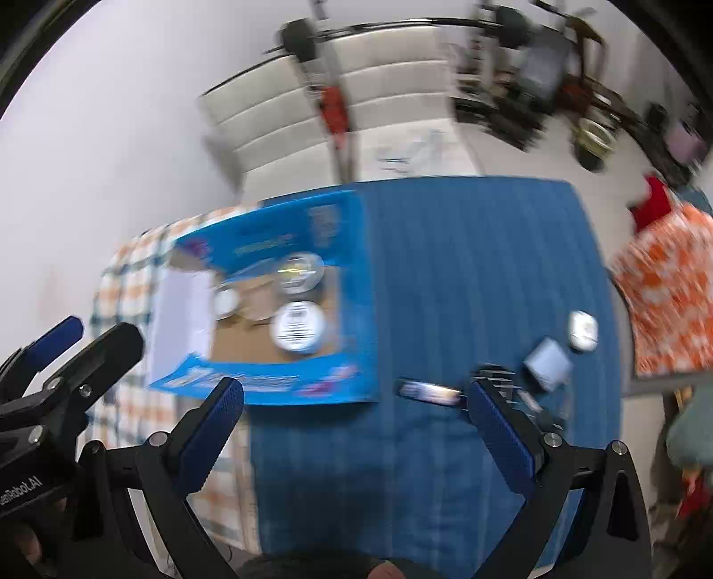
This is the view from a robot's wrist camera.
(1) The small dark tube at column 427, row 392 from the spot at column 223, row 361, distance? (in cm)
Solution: 32.1 cm.
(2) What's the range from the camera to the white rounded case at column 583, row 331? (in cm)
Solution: 29.1 cm.
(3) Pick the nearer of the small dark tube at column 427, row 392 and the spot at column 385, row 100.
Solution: The small dark tube at column 427, row 392.
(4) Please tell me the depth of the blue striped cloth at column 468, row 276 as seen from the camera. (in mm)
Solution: 373 mm.
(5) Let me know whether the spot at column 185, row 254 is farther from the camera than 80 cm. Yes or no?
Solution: No.
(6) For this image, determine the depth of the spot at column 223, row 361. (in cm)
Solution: 41.4 cm.
